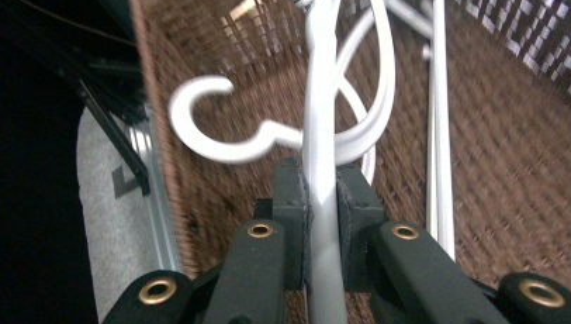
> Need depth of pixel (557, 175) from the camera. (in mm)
211 millimeters
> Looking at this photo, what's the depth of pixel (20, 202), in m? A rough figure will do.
0.79 meters
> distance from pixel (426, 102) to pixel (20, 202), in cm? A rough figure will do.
99 centimeters
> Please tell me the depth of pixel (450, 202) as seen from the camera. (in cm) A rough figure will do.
22 centimeters
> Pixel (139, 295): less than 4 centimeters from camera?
no
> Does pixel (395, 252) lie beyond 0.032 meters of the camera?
yes
